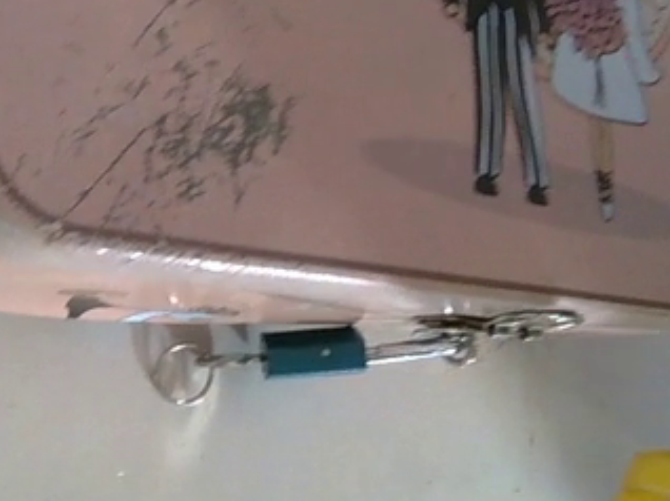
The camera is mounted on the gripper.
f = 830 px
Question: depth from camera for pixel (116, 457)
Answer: Around 0.192 m.

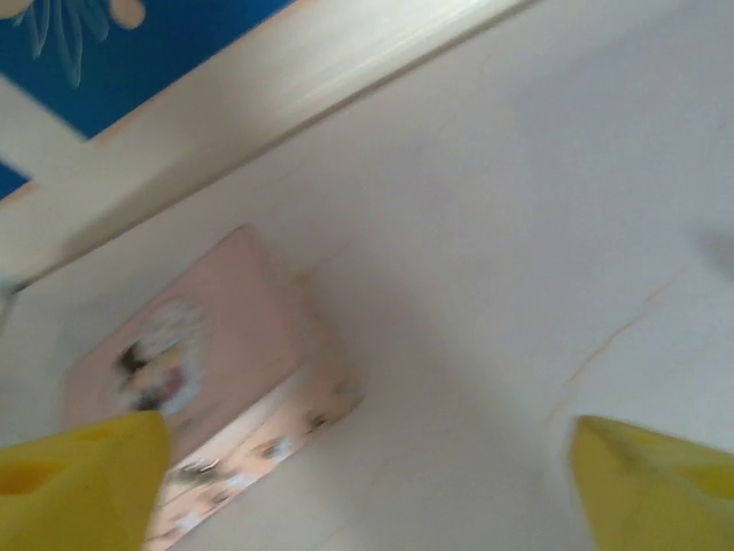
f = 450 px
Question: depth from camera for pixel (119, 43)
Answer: Around 0.541 m.

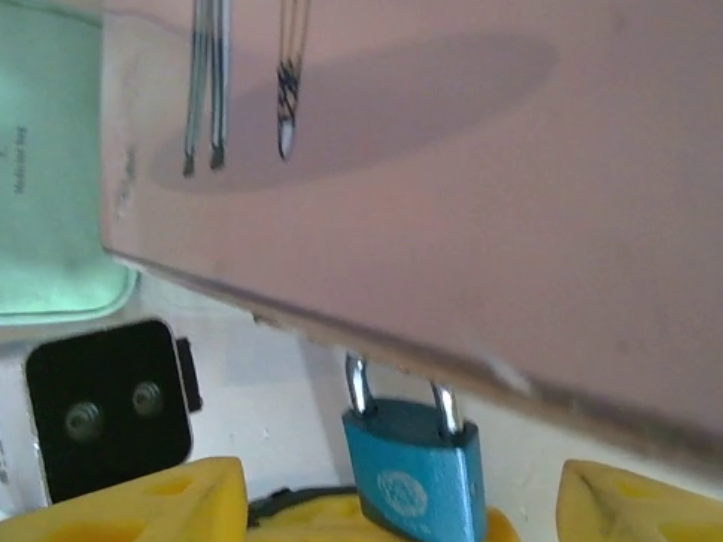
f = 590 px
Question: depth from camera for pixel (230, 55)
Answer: Around 0.084 m.

